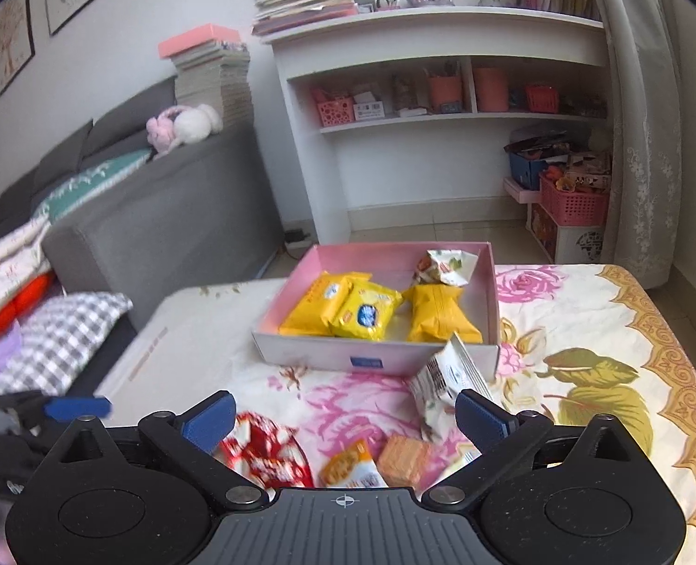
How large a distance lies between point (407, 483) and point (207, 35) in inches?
43.61

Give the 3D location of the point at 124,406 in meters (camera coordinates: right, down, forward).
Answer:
(-0.286, 0.153, 0.355)

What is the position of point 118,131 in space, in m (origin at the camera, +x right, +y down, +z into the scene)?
(-0.802, -0.551, 0.943)

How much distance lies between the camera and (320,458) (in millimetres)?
269

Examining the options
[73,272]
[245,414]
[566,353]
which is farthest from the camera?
[73,272]

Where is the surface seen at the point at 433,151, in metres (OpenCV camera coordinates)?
(0.307, -0.481, 1.174)

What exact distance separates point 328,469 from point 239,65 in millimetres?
1168

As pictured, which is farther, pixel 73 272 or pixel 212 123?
pixel 212 123

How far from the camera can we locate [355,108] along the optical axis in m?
1.003

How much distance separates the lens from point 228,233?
37.08 inches

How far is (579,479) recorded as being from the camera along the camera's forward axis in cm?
5.0

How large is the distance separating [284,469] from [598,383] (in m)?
0.300

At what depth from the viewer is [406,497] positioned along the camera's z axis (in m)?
0.054

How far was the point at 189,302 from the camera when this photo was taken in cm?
53.2

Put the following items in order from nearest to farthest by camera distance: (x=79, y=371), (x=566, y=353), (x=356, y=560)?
(x=356, y=560) < (x=566, y=353) < (x=79, y=371)

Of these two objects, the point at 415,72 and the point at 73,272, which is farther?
the point at 415,72

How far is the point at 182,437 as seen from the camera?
0.072 meters

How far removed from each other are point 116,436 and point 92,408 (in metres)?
0.186

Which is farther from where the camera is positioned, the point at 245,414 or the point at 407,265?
the point at 407,265

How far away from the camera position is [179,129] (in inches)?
31.53

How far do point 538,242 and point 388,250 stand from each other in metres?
0.873

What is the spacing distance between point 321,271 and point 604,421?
0.465 m

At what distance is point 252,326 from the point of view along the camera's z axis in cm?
44.5
